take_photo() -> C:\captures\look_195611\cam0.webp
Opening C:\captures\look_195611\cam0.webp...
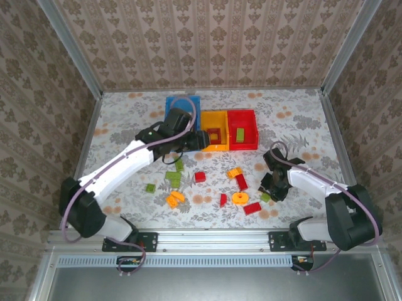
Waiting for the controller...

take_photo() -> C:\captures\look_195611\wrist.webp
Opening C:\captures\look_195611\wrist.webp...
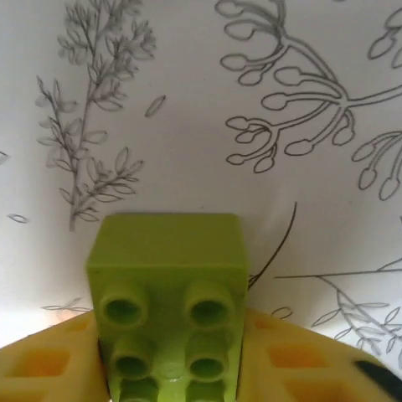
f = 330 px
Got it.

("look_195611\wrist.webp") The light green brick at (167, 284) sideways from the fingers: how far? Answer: Left by 0.1 centimeters
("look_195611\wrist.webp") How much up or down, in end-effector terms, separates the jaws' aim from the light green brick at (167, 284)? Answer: Up by 2.8 centimeters
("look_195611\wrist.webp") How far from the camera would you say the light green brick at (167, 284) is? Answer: 6.7 centimeters
